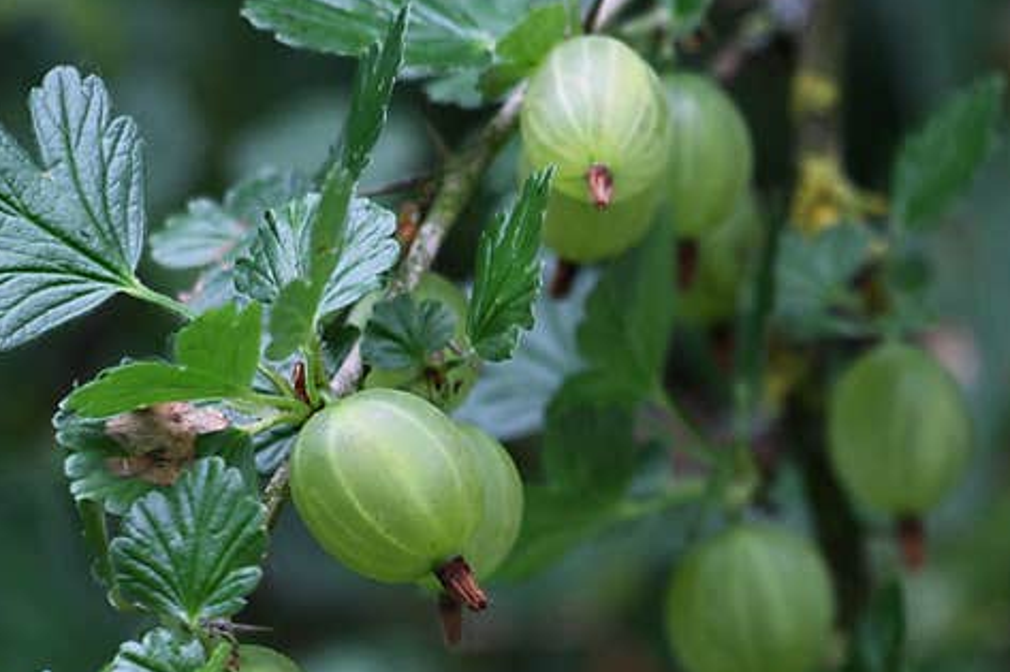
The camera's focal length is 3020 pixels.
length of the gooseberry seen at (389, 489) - 21mm
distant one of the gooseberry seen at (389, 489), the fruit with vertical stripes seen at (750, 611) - the fruit with vertical stripes
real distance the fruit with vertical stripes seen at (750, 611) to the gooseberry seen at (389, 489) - 72mm
